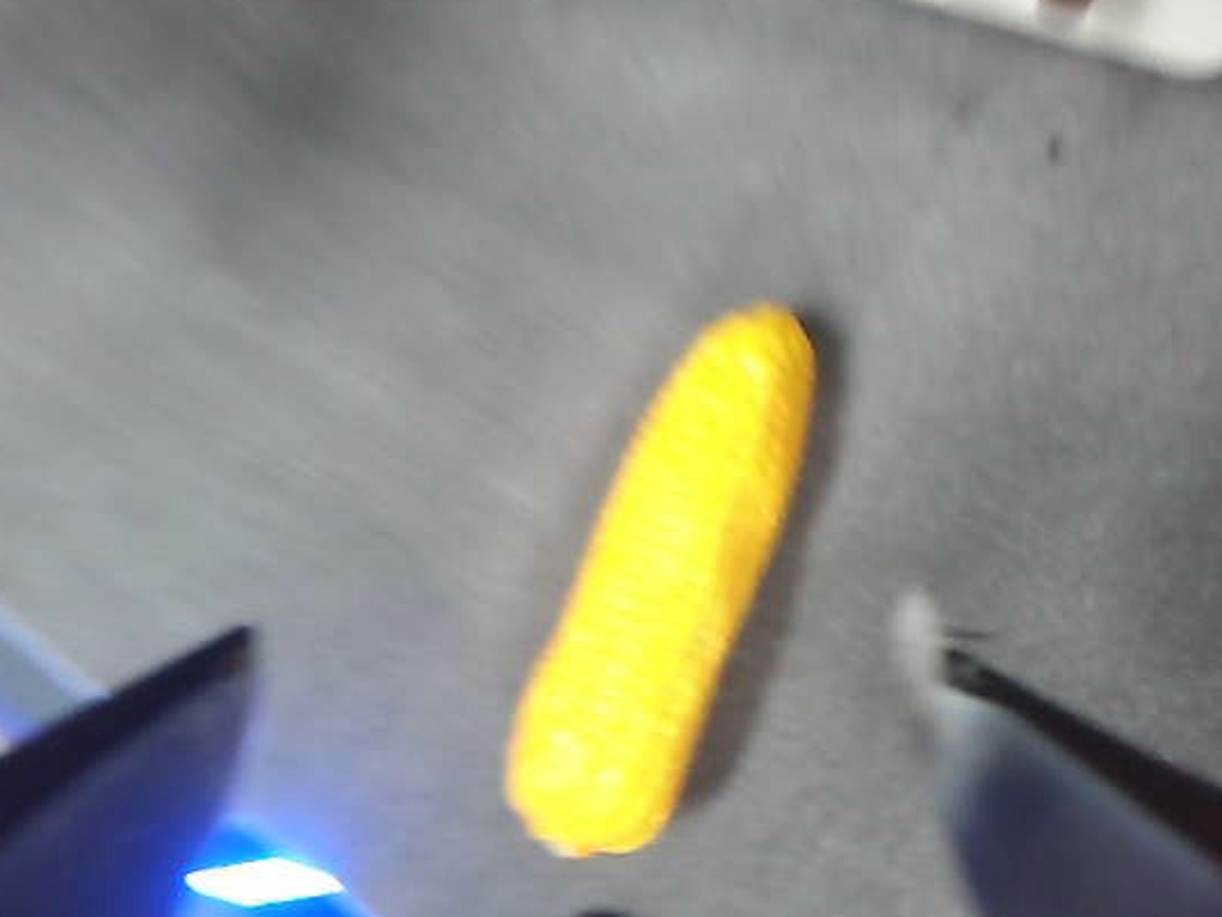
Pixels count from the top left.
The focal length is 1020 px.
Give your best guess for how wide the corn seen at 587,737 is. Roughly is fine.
around 4 cm

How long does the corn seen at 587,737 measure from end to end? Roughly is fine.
around 14 cm

